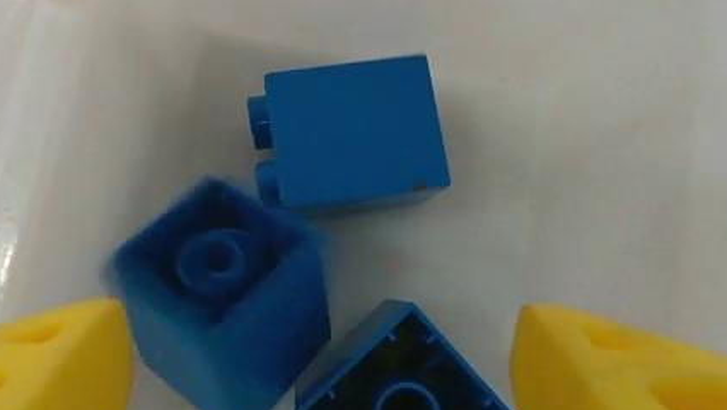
Give the along-axis distance from the fingertip plane to the blue lego at (395, 405). A rough figure will do. 2 cm
Could you work out how far sideways the hand needs to shift to line up with the blue brick at (221, 281)? A rough figure will do. left by 2 cm
What's the left-right and up-down distance between where the gripper is pointing and the blue lego at (395, 405)? A rough figure will do. right by 1 cm, then down by 4 cm
If we only count the gripper's forward direction, how far is the blue brick at (221, 281) from the fingertips? A rough figure will do. 3 cm
